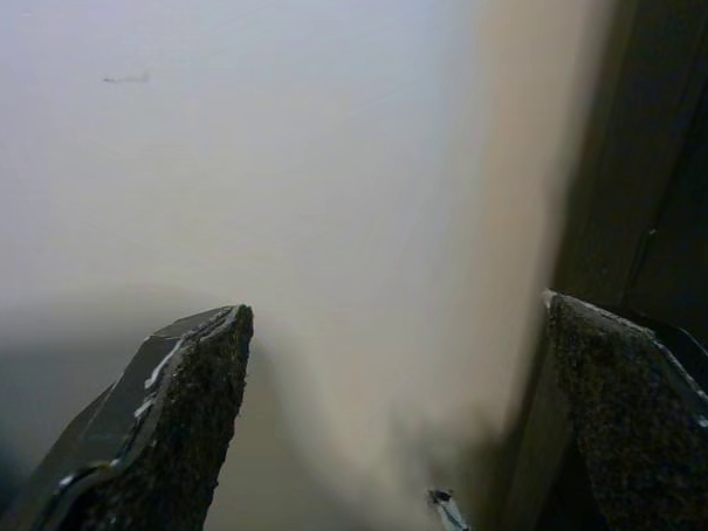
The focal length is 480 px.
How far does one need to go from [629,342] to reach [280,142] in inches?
9.11

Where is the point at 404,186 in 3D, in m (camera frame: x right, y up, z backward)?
(0.033, 0.051, -0.310)

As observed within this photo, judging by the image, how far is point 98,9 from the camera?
221mm

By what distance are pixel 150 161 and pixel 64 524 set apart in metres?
0.247

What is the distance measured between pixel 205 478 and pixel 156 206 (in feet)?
0.767

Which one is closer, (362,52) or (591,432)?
(591,432)

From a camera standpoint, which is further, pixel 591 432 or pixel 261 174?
pixel 261 174

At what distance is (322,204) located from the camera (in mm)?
307

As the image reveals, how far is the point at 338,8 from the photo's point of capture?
23.5cm

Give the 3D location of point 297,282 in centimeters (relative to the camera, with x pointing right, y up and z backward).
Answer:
(-4.0, -1.2, -34.4)

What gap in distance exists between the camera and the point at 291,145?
0.910ft

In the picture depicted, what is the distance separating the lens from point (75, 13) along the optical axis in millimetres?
220

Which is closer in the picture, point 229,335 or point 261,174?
point 229,335

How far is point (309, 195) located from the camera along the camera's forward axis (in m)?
0.301

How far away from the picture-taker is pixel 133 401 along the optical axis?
68mm

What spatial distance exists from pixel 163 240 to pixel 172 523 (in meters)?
0.254

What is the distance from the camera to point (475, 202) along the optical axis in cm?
32.8

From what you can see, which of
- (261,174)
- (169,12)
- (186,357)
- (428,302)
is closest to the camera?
(186,357)

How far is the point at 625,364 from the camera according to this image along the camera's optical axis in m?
0.078

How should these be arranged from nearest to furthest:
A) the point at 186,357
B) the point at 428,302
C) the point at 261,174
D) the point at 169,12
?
the point at 186,357
the point at 169,12
the point at 261,174
the point at 428,302

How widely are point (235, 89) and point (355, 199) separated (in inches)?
3.88

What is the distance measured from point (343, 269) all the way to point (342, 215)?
0.046 metres

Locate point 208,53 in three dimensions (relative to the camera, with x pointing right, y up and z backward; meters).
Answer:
(-0.073, 0.107, -0.239)
